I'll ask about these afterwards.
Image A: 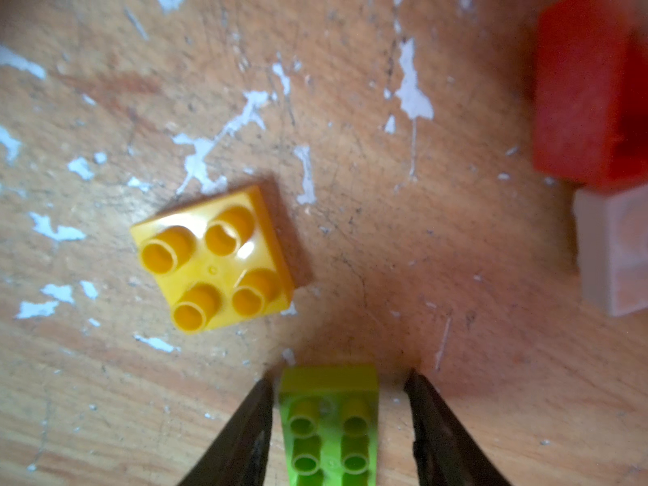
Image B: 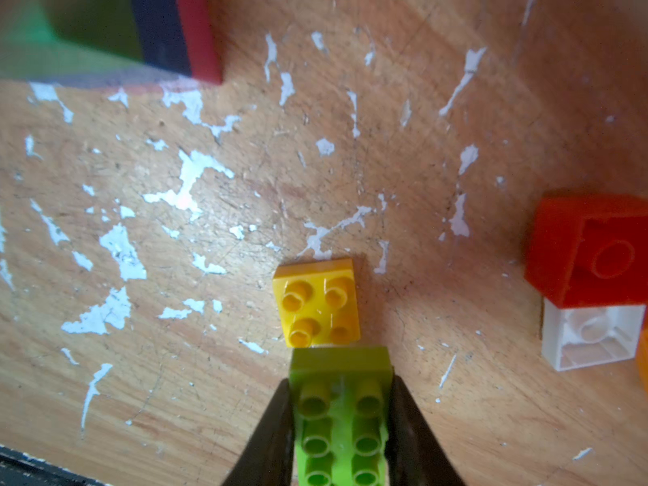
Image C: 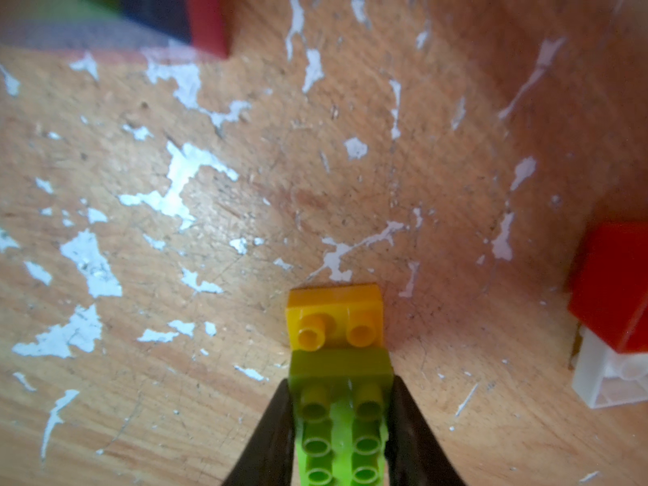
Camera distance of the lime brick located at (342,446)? The lime brick located at (342,446) sits 9 cm from the camera.
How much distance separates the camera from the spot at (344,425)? The distance from the camera to the spot at (344,425) is 9 cm.
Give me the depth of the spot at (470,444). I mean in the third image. The spot at (470,444) is at a depth of 13 cm.
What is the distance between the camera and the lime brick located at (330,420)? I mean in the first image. The lime brick located at (330,420) sits 9 cm from the camera.
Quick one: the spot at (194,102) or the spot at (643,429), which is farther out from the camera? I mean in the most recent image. For the spot at (643,429) versus the spot at (194,102), the deeper object is the spot at (643,429).
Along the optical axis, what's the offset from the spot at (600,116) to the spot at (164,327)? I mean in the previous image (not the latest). The extra depth of the spot at (164,327) over the spot at (600,116) is 4 cm.
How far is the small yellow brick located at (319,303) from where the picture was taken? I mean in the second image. The small yellow brick located at (319,303) has a depth from the camera of 11 cm.
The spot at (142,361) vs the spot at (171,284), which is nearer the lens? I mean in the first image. Between the spot at (171,284) and the spot at (142,361), the nearer to the camera turns out to be the spot at (171,284).
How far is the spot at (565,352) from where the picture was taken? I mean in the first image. Looking through the camera, the spot at (565,352) is about 9 cm away.
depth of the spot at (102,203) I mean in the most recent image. The range from the camera to the spot at (102,203) is 8 cm.
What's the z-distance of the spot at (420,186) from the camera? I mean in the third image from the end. Measured from the camera, the spot at (420,186) is 7 cm away.
